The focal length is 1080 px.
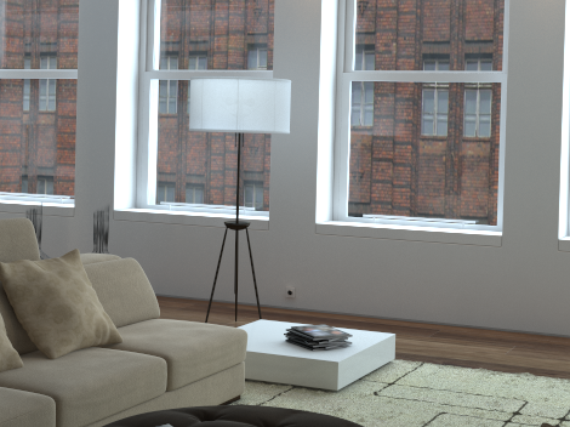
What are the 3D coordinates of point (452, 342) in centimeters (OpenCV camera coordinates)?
(112, 86, 719)

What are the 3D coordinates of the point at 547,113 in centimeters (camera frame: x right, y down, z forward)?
(183, -70, 742)

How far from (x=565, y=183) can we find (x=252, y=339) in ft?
9.01

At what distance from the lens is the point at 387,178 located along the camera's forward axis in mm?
8310

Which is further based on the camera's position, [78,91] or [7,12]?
[7,12]

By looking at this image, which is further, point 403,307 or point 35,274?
point 403,307

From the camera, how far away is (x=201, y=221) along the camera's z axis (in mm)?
8646

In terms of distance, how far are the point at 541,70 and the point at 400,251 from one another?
65.6 inches

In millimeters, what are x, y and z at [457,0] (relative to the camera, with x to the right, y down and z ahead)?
(1306, -1609, 8018)

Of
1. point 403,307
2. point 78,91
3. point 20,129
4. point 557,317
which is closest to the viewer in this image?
point 557,317

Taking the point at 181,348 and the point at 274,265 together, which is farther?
the point at 274,265

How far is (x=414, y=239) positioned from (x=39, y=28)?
4074 millimetres

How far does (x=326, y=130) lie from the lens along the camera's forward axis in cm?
832

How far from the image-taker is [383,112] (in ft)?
27.2

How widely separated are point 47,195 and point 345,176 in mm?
2834

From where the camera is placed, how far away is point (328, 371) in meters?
5.68

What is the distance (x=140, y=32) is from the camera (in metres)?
9.17

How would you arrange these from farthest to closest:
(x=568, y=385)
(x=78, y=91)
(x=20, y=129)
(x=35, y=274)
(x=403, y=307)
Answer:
(x=20, y=129), (x=78, y=91), (x=403, y=307), (x=568, y=385), (x=35, y=274)

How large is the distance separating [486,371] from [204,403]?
74.7 inches

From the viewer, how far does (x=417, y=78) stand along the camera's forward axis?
8145 millimetres

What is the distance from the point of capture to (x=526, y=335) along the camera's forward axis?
7.51 m

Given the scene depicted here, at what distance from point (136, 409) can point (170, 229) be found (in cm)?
424

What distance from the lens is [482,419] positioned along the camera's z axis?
5221mm
